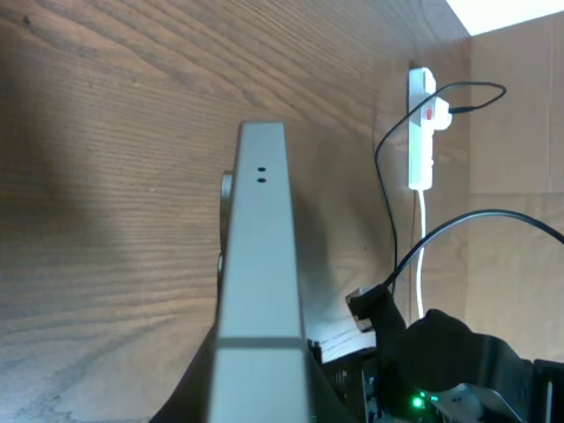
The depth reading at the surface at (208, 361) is 7.2 centimetres.
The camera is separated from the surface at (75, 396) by 23.2 centimetres.
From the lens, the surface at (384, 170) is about 59.3 centimetres away.
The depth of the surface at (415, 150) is 65.8 centimetres.
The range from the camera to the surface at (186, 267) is 29.9 centimetres.
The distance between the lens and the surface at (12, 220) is 20.3 centimetres.
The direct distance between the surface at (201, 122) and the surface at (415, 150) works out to 45.6 centimetres.
